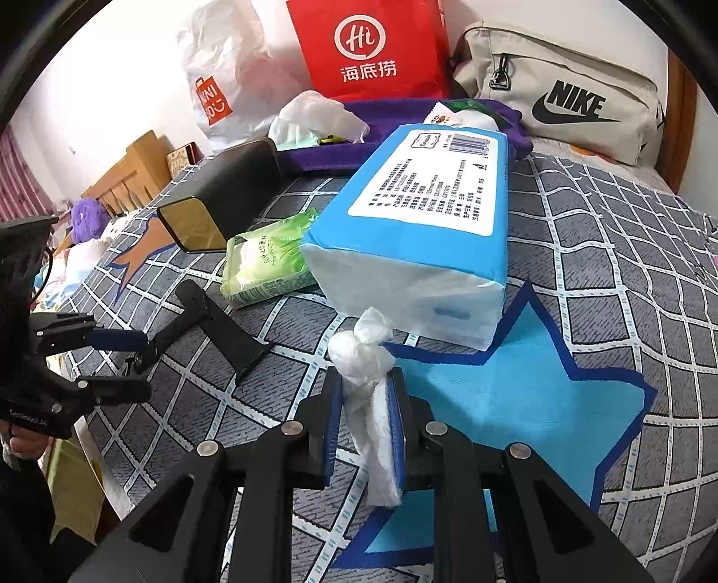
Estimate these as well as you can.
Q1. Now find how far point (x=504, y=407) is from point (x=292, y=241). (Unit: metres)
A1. 0.16

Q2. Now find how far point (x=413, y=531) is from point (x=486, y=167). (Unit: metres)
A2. 0.18

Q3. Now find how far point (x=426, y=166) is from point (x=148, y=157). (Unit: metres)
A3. 1.03

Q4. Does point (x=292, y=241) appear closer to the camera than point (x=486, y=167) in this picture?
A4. no

